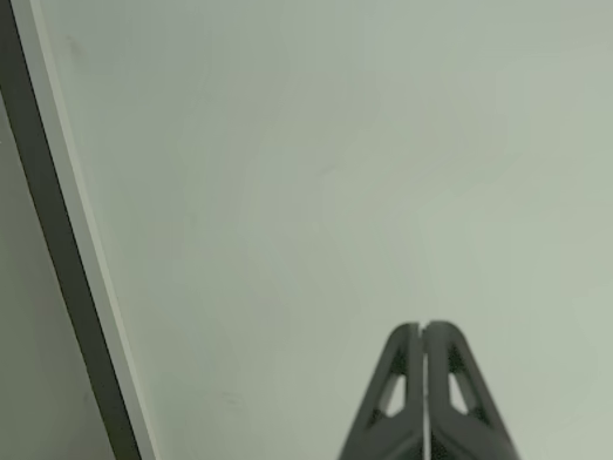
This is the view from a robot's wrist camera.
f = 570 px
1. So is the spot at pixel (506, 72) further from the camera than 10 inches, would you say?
yes
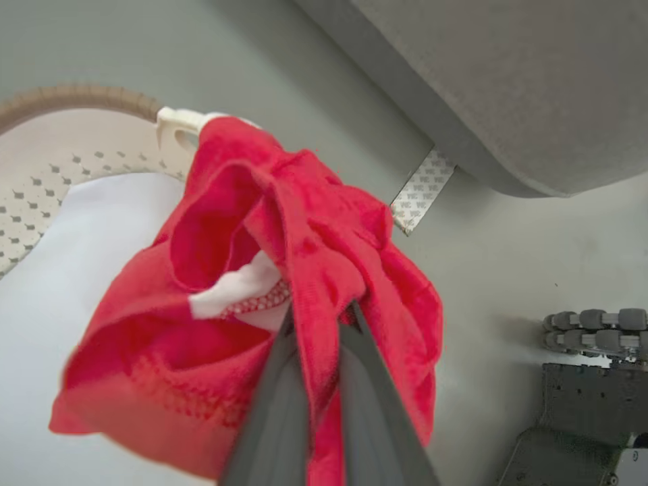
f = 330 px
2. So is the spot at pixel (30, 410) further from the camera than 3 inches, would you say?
yes
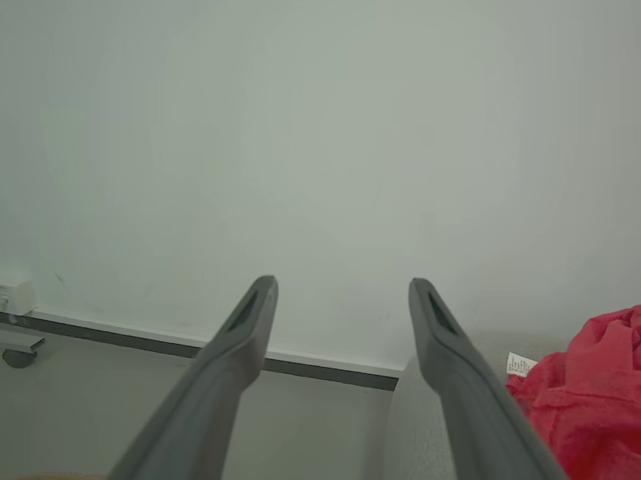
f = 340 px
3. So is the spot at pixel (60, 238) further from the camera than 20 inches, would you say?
yes
